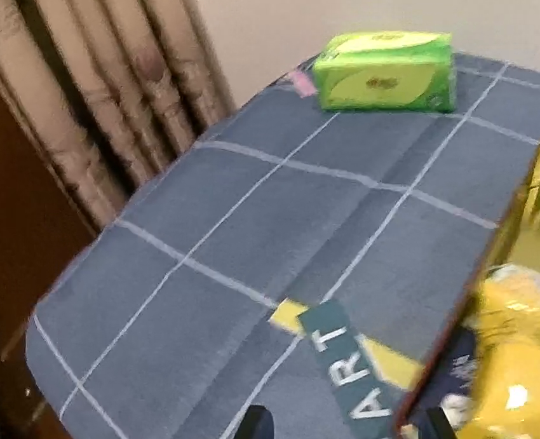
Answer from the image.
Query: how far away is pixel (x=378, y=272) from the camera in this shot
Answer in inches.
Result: 9.2 inches
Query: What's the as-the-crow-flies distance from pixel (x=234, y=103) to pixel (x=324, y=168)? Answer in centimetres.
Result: 63.3 centimetres
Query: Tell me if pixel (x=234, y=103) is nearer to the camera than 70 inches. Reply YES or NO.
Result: YES
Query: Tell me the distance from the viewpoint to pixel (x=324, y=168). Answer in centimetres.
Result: 33.0 centimetres
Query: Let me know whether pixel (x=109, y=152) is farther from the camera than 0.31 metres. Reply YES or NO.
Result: YES
